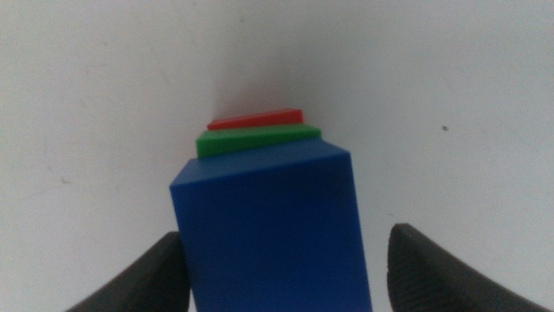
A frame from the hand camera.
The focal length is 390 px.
After going 2 inches forward, am I still short of the green cube at (258, 138)? If it isn't there, say "unknown".
Answer:
Yes
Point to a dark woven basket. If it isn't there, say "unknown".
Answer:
unknown
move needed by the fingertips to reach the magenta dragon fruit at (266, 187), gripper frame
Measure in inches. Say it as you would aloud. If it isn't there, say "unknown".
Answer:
unknown
